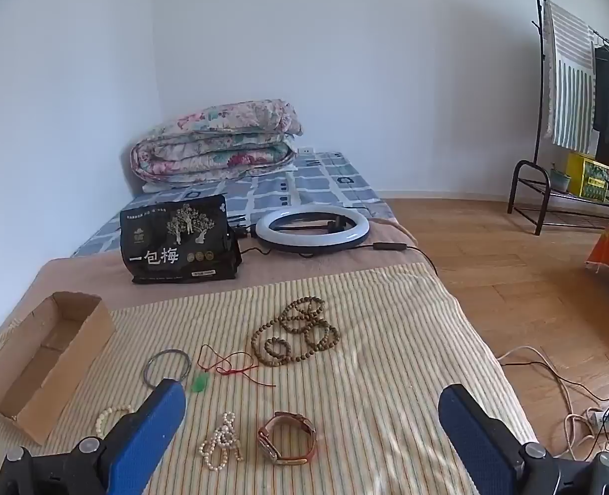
Comparing the surface at x=236, y=177 and the surface at x=126, y=408, the smaller distance from the camera belongs to the surface at x=126, y=408.
Comparing the surface at x=355, y=236 and the surface at x=393, y=280, the smaller distance from the camera belongs to the surface at x=393, y=280.
Comparing the surface at x=50, y=303 and the surface at x=467, y=454, the smaller distance from the camera belongs to the surface at x=467, y=454.
From the lens, the surface at x=441, y=77 is about 152 cm away.
The distance separating the surface at x=393, y=280 and the surface at x=126, y=408 is roughly 45 cm.
